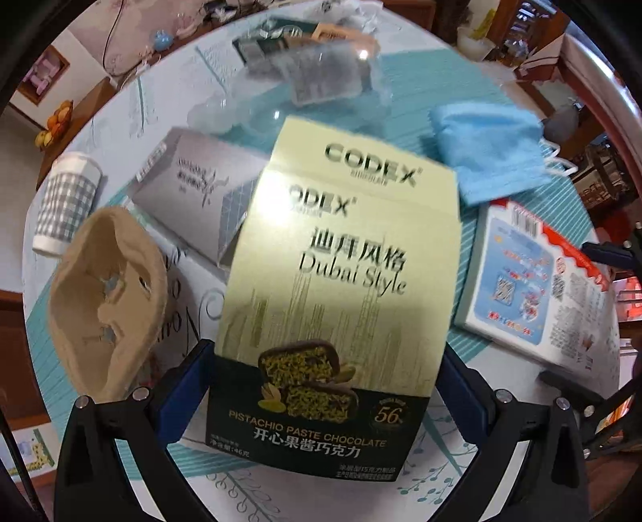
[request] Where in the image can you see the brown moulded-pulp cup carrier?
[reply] [108, 297]
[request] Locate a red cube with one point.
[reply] Can't see any red cube
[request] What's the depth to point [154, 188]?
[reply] 11.5 centimeters
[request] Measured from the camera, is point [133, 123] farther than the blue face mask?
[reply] Yes
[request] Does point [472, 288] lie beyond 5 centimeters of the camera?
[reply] Yes
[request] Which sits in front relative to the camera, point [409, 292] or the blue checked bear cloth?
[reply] Not visible
